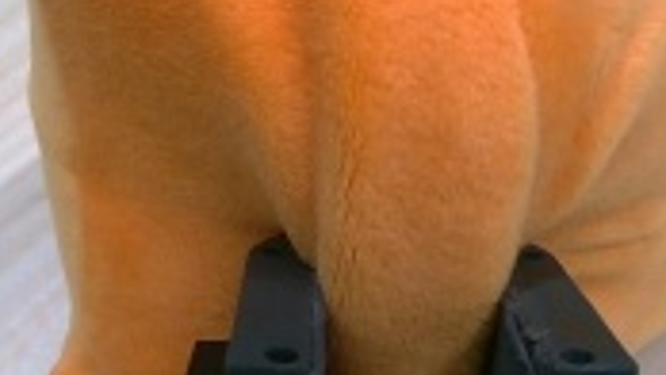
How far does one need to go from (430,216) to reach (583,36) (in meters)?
0.039

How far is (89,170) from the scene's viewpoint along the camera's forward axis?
0.093m

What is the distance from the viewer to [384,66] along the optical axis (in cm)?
7.8

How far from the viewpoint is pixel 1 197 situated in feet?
0.633

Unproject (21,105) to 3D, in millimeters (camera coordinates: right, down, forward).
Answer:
(-79, -20, 211)

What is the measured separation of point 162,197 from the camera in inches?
3.73

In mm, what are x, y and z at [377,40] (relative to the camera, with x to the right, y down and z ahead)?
(4, -13, 77)

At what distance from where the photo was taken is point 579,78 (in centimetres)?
10.1

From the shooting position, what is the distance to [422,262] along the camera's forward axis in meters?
0.085

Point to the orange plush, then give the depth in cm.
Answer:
(415,89), 7.8 cm

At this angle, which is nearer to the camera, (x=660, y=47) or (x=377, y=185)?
(x=377, y=185)

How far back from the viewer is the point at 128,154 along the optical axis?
9.1 centimetres

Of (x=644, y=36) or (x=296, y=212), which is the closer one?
(x=296, y=212)

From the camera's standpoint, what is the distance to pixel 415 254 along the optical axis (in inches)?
3.32

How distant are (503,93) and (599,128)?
2.3 centimetres

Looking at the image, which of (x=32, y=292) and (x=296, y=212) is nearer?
(x=296, y=212)

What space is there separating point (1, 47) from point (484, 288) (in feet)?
0.585
